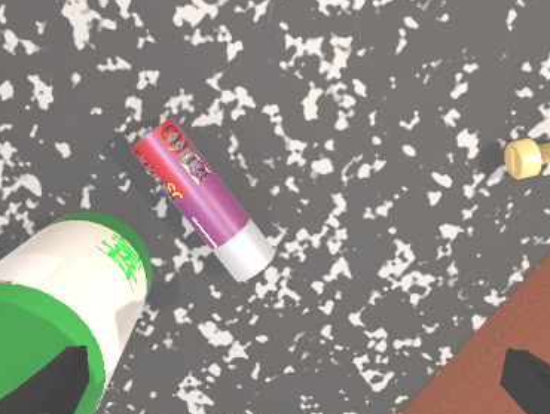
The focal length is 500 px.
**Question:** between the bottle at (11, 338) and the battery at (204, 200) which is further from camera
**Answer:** battery

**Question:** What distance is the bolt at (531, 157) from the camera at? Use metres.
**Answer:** 0.205

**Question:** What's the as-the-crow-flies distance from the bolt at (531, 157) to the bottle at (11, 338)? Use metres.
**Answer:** 0.193

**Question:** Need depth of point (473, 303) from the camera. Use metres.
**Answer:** 0.235

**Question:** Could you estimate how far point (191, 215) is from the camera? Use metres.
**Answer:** 0.198

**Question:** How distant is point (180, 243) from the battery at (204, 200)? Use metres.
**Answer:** 0.034

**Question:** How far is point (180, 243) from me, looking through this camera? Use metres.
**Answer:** 0.220

